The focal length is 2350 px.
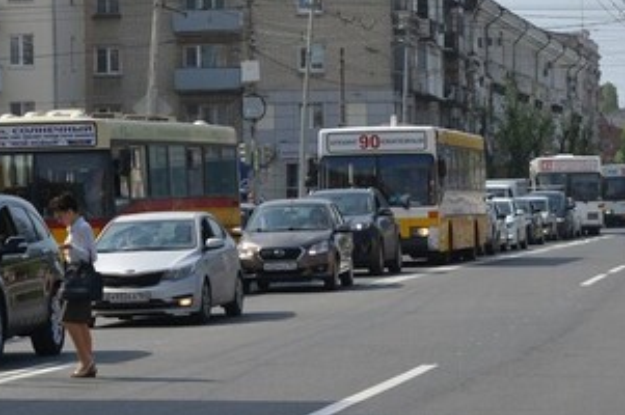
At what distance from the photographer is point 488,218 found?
60.3m

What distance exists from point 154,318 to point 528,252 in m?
32.1

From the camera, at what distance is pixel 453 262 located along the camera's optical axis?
2165 inches

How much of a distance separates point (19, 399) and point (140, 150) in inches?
869

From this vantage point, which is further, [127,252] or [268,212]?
[268,212]

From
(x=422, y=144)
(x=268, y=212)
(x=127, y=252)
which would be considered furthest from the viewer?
(x=422, y=144)

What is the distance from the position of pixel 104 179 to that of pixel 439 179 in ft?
46.7

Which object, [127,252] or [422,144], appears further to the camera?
[422,144]

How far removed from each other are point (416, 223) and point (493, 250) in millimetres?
9902

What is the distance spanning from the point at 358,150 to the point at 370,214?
5.14 m

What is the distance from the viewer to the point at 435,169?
5134cm

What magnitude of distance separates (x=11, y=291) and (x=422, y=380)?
5.23 m

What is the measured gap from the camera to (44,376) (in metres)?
21.9

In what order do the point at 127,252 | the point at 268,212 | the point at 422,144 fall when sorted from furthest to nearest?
the point at 422,144, the point at 268,212, the point at 127,252

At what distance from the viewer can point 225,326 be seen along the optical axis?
2995cm

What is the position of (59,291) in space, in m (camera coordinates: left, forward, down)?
(2.76, 25.54, 0.92)

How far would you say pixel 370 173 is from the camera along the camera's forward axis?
2021 inches

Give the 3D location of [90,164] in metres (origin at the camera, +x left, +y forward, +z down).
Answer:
(3.69, 38.95, -0.71)

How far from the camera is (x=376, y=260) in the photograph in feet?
151

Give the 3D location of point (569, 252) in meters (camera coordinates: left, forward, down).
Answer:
(-6.80, 62.14, 1.18)

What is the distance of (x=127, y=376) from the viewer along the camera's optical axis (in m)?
21.7

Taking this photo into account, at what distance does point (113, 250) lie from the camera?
3142cm
